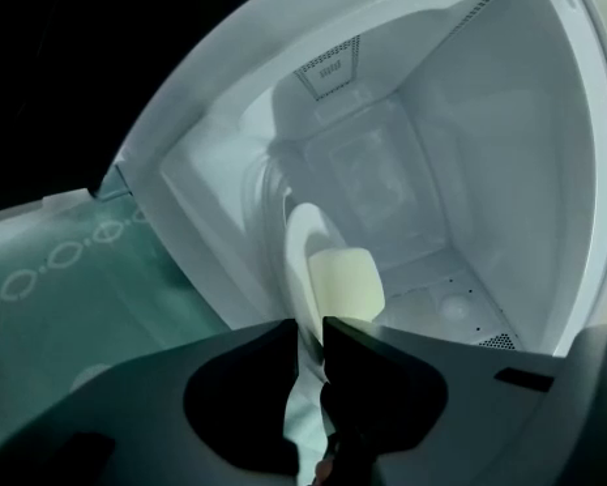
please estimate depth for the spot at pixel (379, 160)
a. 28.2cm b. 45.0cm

a. 28.2cm

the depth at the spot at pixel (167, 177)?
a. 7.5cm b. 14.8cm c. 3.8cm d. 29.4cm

a. 7.5cm

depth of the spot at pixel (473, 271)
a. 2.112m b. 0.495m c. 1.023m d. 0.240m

d. 0.240m

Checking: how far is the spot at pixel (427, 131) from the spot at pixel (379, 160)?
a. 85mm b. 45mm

a. 85mm

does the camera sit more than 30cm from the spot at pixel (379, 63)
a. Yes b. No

b. No

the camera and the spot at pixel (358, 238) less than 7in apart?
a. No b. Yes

a. No

